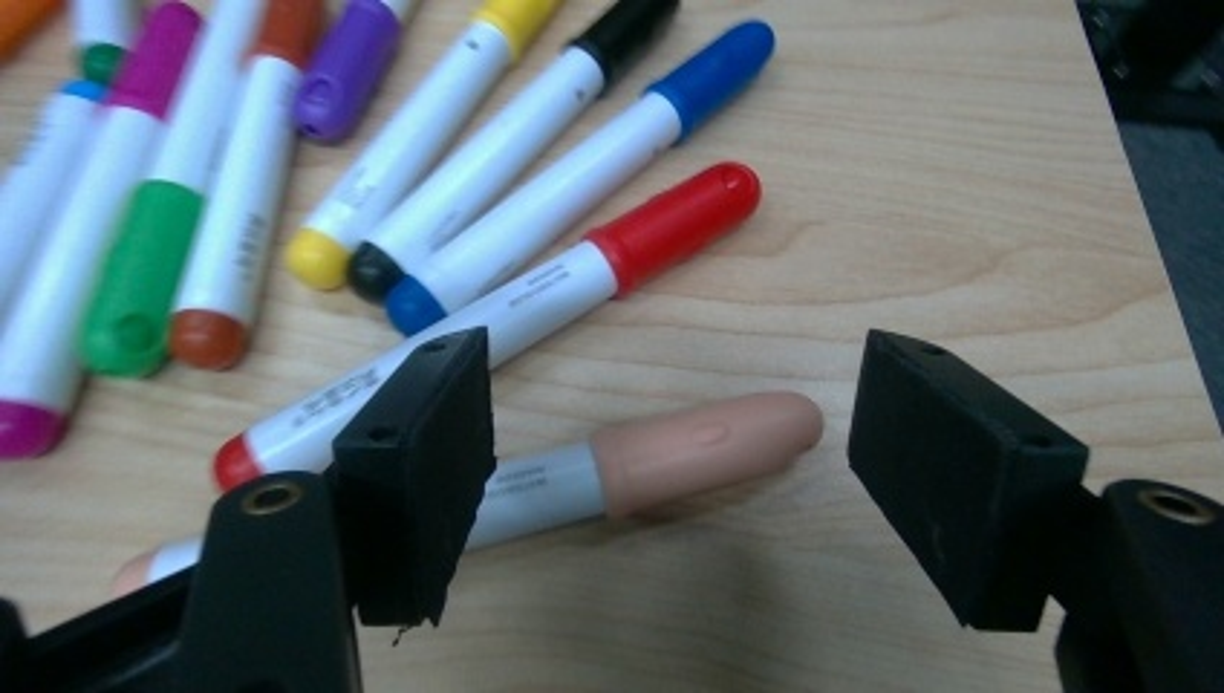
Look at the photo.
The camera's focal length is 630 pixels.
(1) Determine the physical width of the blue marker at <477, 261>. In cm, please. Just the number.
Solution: 1.3
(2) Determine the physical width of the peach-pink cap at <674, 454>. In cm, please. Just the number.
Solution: 1.6
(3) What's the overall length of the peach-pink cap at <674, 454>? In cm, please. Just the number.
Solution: 4.6
